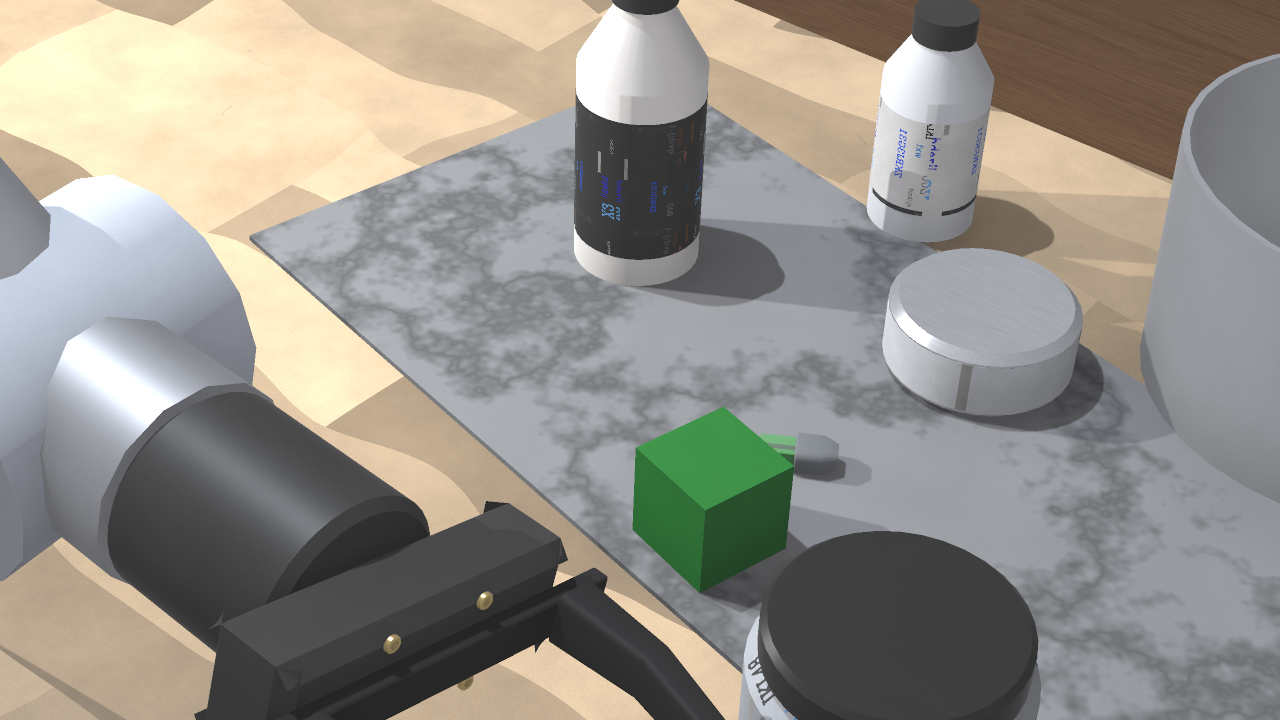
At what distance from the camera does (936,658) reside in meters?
0.587

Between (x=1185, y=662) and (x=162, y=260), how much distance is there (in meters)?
0.417

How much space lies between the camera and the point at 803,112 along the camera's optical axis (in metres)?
1.089

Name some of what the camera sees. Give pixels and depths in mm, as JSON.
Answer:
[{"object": "bottle", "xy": [931, 126], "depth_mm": 953}, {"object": "plug", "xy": [806, 452], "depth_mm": 852}]

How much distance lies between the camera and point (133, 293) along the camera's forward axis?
587mm

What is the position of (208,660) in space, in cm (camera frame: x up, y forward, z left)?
(-11.3, 76.9, 16.2)

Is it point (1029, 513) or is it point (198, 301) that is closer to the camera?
point (198, 301)

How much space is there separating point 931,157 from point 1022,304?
3.99 inches

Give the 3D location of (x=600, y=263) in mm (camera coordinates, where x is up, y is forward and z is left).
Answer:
(45, 957, 18)

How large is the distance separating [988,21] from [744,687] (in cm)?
261.7

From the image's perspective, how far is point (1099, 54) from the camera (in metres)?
3.037

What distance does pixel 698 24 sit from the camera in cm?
115.9

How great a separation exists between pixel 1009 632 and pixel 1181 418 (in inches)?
12.37

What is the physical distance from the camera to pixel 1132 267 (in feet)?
3.238

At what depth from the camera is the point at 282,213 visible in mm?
1000

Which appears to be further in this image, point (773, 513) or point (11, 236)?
point (773, 513)

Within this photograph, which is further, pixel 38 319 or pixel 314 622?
pixel 38 319

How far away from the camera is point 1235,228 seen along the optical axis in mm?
810
